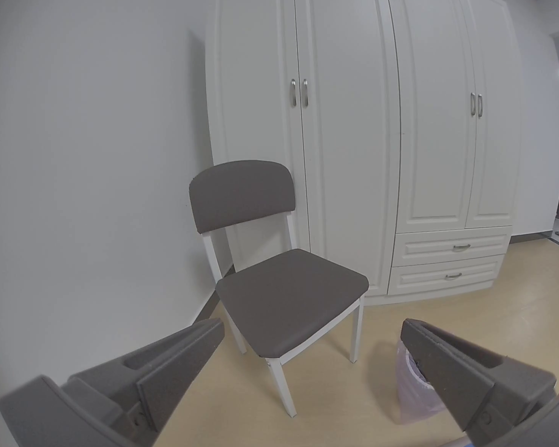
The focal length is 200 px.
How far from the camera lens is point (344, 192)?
2.566 feet

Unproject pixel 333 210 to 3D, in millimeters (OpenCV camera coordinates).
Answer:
(230, -55, 817)

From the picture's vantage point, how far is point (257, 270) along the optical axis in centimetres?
69.0

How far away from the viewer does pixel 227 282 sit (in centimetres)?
63.4

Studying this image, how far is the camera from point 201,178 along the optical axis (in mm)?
592

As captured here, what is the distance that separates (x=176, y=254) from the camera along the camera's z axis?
88.6 cm

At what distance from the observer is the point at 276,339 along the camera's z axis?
1.295 feet

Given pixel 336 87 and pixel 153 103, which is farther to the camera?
pixel 153 103

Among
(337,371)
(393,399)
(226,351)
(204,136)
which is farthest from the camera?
(204,136)

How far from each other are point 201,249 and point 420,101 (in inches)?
50.66

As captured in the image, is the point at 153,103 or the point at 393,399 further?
the point at 153,103

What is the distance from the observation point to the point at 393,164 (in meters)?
0.703

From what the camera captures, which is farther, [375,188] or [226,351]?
[226,351]

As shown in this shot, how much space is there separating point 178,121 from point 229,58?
41.3 centimetres

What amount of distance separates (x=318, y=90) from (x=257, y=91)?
0.241 m

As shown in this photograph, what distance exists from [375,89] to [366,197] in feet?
1.464

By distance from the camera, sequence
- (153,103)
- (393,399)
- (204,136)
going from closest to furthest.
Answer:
(393,399), (153,103), (204,136)

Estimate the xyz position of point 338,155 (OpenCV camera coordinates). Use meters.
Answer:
(0.231, -0.273, 0.737)

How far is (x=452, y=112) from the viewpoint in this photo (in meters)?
0.565

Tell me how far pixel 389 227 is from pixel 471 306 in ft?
2.398

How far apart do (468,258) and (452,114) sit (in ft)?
2.487

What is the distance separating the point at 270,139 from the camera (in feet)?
2.502

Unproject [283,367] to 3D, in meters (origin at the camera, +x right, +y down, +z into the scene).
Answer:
(-0.002, 0.608, 0.720)
